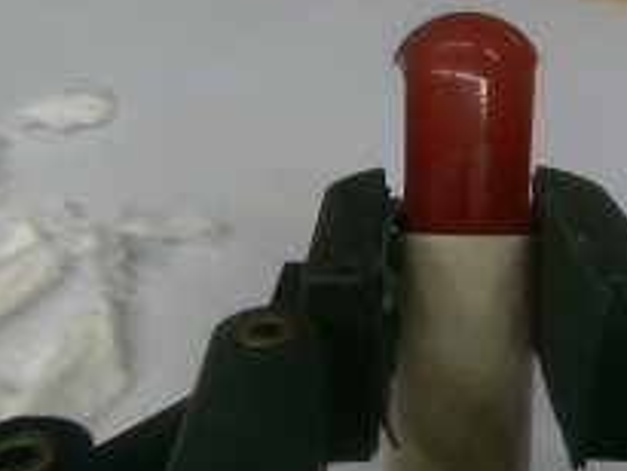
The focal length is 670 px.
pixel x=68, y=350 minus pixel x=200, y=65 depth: -7.1 cm
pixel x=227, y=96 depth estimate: 29.1 cm
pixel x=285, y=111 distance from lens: 28.2 cm
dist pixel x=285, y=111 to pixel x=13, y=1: 16.4 cm
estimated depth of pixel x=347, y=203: 9.3 cm
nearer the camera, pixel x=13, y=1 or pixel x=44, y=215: pixel x=44, y=215
